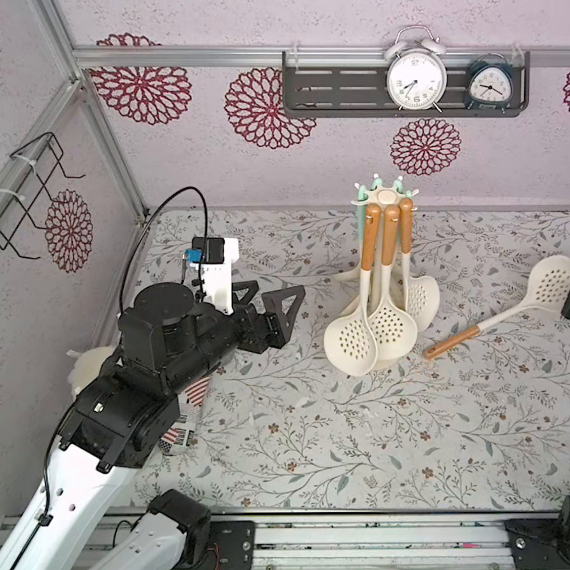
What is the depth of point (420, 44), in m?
0.88
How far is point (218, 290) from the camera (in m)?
0.56
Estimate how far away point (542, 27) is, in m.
0.92
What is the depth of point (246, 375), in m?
0.95
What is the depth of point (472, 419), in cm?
89.5
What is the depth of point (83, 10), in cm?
89.1
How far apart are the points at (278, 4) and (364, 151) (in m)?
0.39
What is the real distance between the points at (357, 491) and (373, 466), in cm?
5.1
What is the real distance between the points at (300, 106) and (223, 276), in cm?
61.0
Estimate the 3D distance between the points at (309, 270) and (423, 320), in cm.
31.1
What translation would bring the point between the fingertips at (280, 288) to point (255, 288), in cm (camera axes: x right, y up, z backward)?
-3.9, -0.1, -2.0
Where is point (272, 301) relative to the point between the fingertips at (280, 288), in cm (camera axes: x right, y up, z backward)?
0.4, -0.9, 9.8
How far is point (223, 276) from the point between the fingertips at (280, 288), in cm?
11.0
